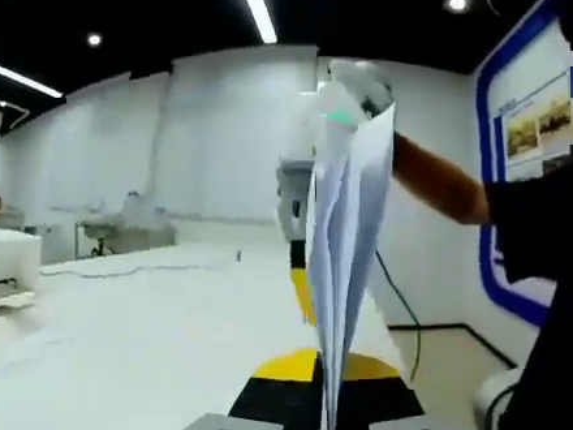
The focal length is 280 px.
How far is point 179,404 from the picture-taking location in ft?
0.830

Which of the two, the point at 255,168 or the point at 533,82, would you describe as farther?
the point at 255,168

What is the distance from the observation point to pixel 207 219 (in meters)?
2.523

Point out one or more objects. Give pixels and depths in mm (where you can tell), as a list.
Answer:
- papers [345,287]
- white worktop [112,366]: 297 mm

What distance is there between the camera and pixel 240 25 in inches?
92.42

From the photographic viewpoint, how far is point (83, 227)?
7.762 feet

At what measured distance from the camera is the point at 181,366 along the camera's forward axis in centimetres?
34.3

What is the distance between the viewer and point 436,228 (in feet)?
6.781

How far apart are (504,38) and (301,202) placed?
2359 millimetres

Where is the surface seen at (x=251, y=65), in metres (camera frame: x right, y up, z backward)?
(-0.397, 1.551, -2.561)

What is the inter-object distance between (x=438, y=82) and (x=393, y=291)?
1.975 m

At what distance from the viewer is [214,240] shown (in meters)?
2.507

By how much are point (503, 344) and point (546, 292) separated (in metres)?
0.575

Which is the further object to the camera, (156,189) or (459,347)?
(156,189)

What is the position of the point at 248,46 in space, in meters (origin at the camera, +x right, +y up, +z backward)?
(-0.469, 1.835, -2.583)

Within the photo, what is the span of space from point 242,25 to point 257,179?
1661 mm

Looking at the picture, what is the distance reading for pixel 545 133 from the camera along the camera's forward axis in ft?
3.338

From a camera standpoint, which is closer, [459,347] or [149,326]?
[149,326]
